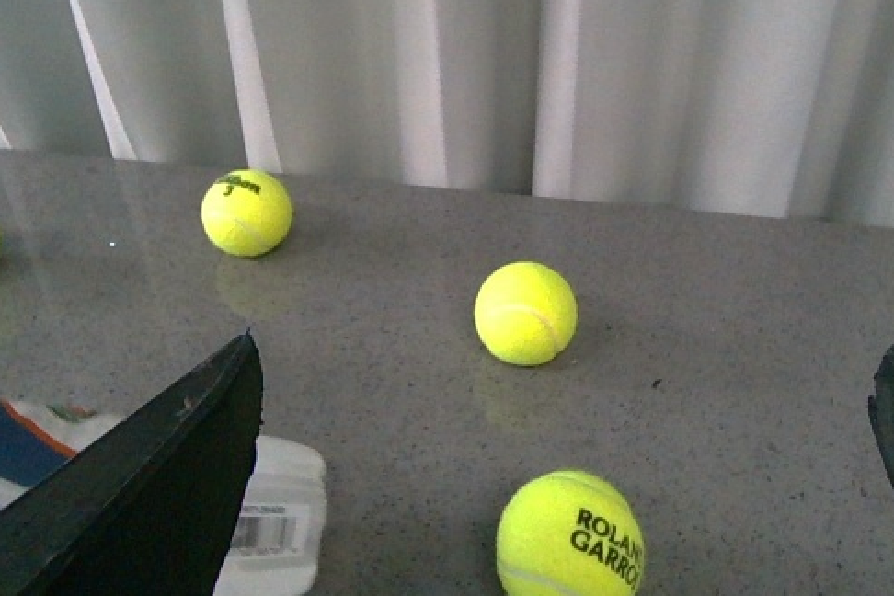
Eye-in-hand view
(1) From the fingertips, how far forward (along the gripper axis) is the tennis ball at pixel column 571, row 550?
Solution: 0.114 metres.
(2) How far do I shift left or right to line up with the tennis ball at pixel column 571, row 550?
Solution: 0.023 metres right.
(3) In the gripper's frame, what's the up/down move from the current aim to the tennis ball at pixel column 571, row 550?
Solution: 0.212 metres down.
